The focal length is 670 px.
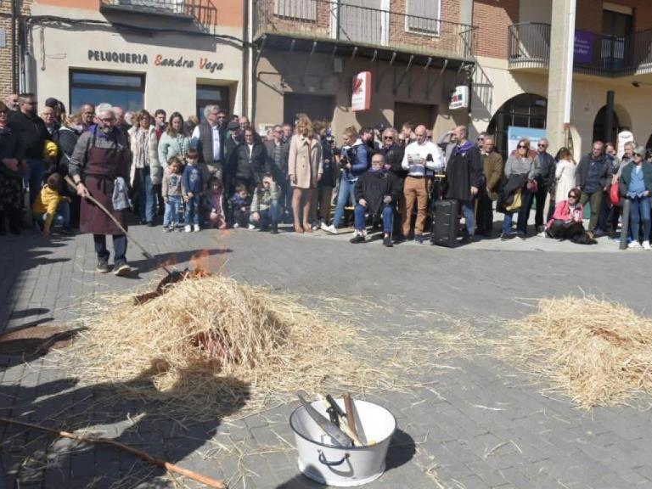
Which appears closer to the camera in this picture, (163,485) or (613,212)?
(163,485)

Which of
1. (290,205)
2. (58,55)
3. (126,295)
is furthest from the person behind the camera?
(58,55)

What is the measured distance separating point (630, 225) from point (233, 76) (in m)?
10.9

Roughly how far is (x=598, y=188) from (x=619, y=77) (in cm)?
1268

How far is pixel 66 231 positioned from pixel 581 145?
753 inches

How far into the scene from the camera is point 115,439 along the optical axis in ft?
12.9

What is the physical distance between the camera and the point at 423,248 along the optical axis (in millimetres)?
11502

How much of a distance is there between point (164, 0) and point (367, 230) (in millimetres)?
8774

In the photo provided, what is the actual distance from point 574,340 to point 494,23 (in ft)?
61.5

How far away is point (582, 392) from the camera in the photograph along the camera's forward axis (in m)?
4.76

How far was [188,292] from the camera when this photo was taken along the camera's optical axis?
5.26m

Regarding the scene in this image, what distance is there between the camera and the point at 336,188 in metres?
15.3

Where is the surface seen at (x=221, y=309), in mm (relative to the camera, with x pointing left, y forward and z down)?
(790, 5086, 490)

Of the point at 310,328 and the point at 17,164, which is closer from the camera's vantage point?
the point at 310,328

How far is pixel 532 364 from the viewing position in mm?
5414

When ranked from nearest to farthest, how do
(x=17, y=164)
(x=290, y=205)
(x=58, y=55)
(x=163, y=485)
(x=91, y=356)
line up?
(x=163, y=485) → (x=91, y=356) → (x=17, y=164) → (x=290, y=205) → (x=58, y=55)

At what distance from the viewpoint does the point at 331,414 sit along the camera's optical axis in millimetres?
3828

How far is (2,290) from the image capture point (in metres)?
7.37

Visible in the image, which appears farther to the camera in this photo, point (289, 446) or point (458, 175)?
point (458, 175)

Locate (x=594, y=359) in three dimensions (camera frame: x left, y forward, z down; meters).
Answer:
(-2.06, 5.13, 0.88)

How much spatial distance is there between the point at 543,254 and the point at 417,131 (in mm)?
3071

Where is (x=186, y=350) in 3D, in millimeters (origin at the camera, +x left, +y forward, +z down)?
(1022, 4946, 774)

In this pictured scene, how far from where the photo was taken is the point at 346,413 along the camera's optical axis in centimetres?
379
